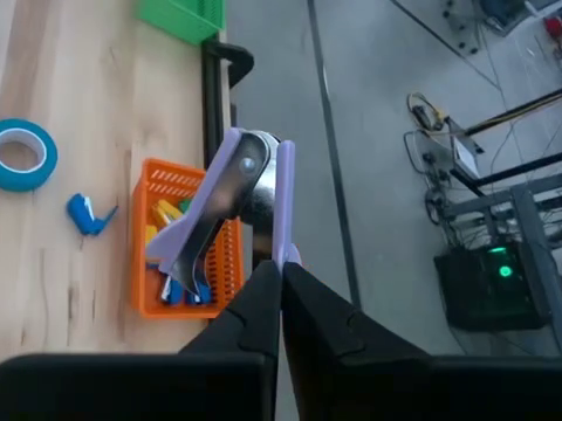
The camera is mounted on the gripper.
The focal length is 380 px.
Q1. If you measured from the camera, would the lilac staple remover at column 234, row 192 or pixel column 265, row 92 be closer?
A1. the lilac staple remover at column 234, row 192

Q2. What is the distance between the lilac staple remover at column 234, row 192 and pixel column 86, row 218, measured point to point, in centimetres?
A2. 28 centimetres

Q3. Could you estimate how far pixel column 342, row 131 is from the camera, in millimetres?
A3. 2362 millimetres

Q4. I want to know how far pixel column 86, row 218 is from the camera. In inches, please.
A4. 13 inches

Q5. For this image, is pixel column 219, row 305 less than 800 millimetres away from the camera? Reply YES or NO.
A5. YES

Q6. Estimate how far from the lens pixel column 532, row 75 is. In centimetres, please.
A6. 570 centimetres

